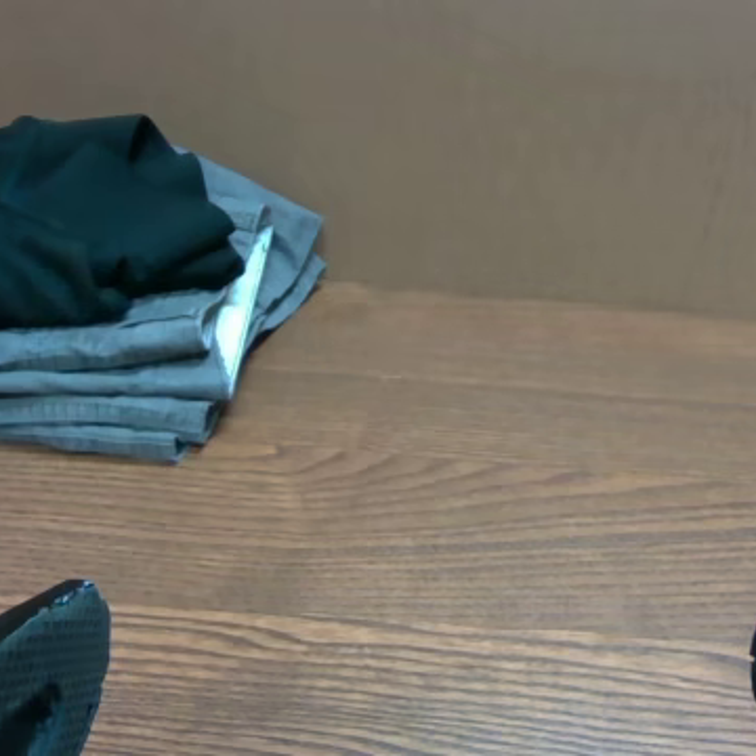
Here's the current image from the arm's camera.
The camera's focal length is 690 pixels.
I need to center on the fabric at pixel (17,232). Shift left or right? Left
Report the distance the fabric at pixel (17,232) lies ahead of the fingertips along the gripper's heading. 31.5 centimetres
